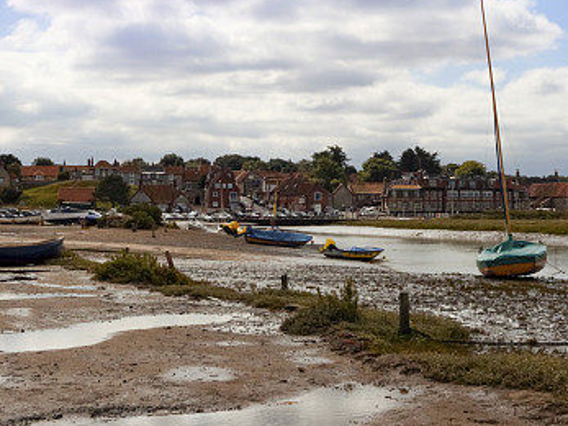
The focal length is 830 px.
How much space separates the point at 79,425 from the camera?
1430 cm

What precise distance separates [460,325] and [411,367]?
6.33 m

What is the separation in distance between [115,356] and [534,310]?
53.7 ft

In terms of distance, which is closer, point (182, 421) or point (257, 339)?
point (182, 421)

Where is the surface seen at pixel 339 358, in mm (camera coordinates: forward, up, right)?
(20181, -3482, 1374)

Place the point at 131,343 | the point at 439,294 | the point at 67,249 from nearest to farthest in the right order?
the point at 131,343, the point at 439,294, the point at 67,249

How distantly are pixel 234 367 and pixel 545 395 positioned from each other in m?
6.91

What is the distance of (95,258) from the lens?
182 ft

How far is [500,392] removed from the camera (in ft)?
52.6

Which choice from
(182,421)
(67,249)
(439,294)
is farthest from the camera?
(67,249)

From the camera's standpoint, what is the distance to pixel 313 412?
1504cm

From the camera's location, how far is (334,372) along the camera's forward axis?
18.5 m

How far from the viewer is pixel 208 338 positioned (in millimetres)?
23016

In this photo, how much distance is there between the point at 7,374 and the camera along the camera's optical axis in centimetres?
1808

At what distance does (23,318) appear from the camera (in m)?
26.7

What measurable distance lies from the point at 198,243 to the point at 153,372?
60378 mm

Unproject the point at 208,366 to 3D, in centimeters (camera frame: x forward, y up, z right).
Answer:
(1904, -339, -161)

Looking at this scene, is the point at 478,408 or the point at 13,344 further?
the point at 13,344

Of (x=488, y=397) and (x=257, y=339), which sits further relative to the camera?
(x=257, y=339)

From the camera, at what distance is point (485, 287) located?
1525 inches

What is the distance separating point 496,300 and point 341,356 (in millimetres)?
15050

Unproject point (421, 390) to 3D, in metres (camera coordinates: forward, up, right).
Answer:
(16.50, -3.53, 2.75)

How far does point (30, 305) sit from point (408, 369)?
53.0 ft
